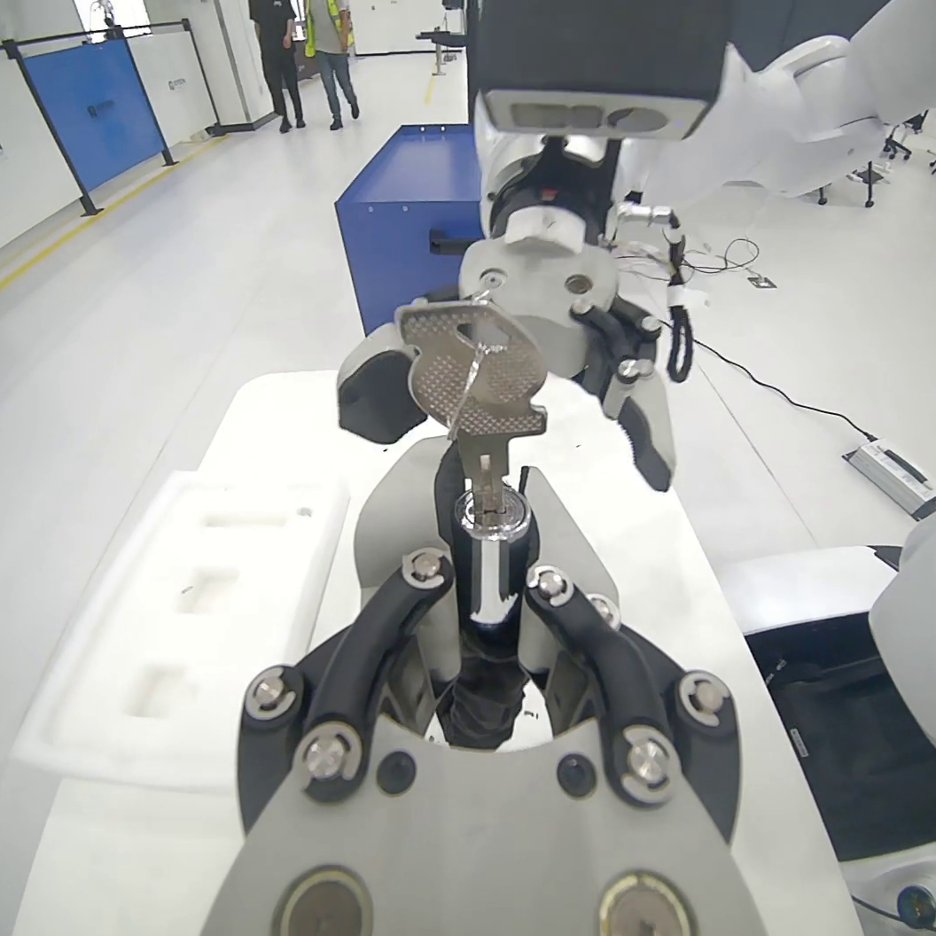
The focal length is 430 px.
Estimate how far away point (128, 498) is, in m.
1.262
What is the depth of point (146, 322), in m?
1.959
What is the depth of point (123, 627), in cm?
36.3
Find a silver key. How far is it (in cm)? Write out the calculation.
Pixel: (476, 375)
Edge pixels: (435, 418), (542, 359)
Size in pixels = sqrt((542 - 435)^2 + (418 - 359)^2) = 122 px
Actual size ≈ 2.6 cm
Depth = focal length * actual size / size in pixels = 430 * 2.6 / 122 = 9.2 cm
